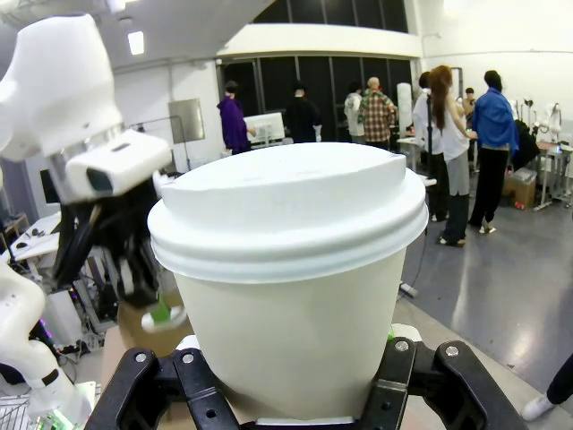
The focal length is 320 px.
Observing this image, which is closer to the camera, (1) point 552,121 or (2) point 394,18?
(1) point 552,121

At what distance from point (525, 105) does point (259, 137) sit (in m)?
4.389

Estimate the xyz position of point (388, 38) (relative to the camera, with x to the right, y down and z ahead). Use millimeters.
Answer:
(2497, -4537, 6887)

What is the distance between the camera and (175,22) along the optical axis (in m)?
3.227

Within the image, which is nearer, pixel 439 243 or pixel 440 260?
pixel 440 260

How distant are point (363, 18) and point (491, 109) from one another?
17.572 feet

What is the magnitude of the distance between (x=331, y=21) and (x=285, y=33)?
1.189 metres

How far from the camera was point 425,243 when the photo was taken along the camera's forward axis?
3011mm

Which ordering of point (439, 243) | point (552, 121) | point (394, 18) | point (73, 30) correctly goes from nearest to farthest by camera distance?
point (73, 30) < point (439, 243) < point (552, 121) < point (394, 18)

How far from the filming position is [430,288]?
230.4cm

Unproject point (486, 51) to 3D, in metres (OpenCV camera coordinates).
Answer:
(4.334, -3.721, 5.421)

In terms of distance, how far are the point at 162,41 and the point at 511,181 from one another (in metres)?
5.296

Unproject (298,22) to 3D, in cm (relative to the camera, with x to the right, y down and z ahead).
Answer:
(25.0, -423.8, 600.9)

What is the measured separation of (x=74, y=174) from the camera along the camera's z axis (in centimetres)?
23.7

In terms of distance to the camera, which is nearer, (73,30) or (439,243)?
(73,30)

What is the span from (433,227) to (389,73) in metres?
5.597

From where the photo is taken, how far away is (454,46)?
6.147m

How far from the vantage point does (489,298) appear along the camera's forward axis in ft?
6.609

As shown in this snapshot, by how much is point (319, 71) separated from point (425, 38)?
121.58 inches

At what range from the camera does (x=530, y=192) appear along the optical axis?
139.31 inches

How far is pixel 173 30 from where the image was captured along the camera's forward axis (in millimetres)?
3549

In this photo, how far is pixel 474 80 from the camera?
6.022m

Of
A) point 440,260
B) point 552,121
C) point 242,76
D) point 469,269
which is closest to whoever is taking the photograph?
point 469,269
